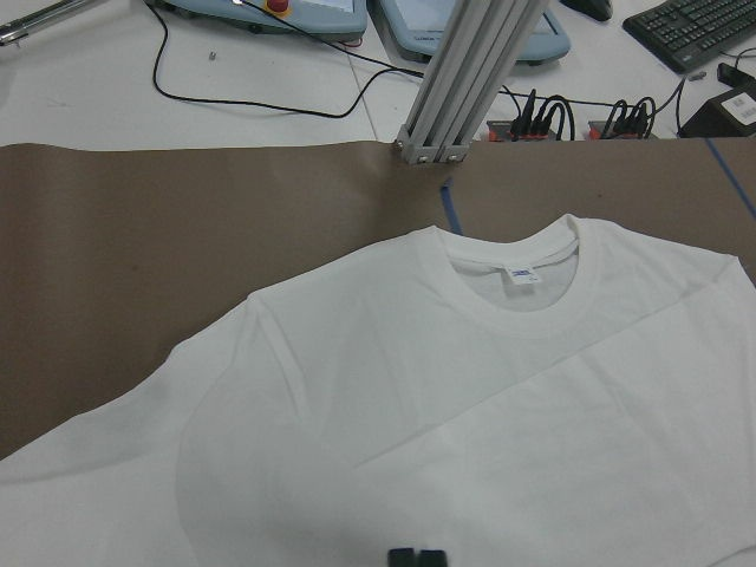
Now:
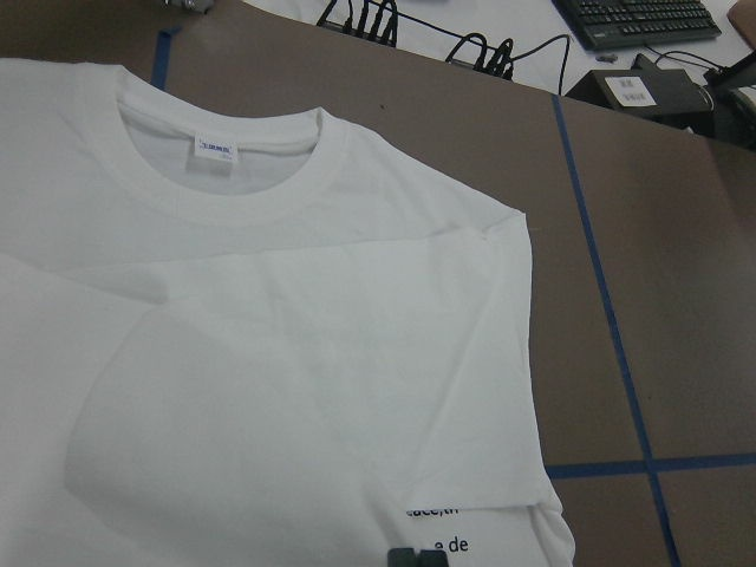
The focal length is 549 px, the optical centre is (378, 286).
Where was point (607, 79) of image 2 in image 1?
[723, 104]
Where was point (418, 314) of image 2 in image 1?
[704, 368]
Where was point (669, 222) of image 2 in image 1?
out of view
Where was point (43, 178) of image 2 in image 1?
[432, 335]
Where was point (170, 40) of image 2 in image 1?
[448, 191]
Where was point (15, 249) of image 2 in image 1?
[444, 397]
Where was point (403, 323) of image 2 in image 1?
[697, 378]
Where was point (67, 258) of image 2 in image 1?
[476, 393]
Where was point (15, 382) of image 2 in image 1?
[494, 499]
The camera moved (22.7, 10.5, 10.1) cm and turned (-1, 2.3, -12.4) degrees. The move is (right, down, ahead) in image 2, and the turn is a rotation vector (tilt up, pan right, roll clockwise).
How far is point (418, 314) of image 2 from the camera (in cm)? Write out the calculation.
Match in image 1: (704, 368)
Lens distortion: small
Without the rotation = (704, 368) rotated by (1, -2.3, 12.4) degrees = (651, 421)
Disparity in x = 651 - 418 = 233 px
Pixels from centre = 651 - 378 = 273 px
Depth = (focal length * move right - pixels from centre * move ahead) / disparity = (549 * 22.7 - 273 * 10.1) / 233 = (12462.3 - 2757.3) / 233 = 9705 / 233 = 41.7 cm
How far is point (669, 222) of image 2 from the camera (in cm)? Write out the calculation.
Match in image 1: out of view, so can't triangulate
Depth by eye ≈ 59.6 cm
